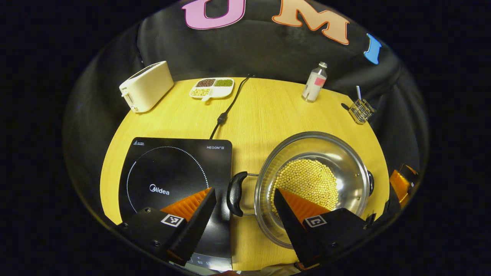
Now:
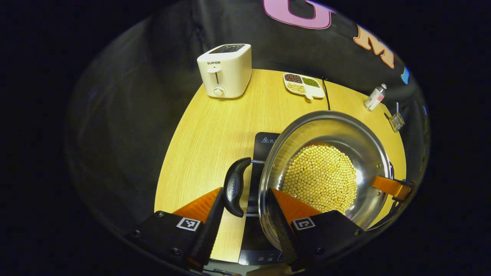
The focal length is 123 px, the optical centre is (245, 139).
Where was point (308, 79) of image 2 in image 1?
[224, 80]
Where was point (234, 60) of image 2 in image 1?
[134, 83]
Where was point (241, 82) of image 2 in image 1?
[147, 99]
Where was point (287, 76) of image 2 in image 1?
[200, 83]
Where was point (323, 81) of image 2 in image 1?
[247, 79]
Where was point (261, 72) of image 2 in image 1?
[182, 83]
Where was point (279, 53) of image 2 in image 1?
[197, 61]
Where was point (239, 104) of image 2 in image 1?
[149, 116]
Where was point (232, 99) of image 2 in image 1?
[145, 112]
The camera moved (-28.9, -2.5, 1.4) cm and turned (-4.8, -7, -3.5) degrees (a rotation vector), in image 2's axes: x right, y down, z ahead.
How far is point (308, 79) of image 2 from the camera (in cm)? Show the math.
Match in image 1: (224, 80)
Lens distortion: too large to triangulate
Depth ~ 41.8 cm
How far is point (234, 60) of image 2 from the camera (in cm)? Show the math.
Match in image 1: (134, 83)
Lens distortion: too large to triangulate
Depth ~ 24.0 cm
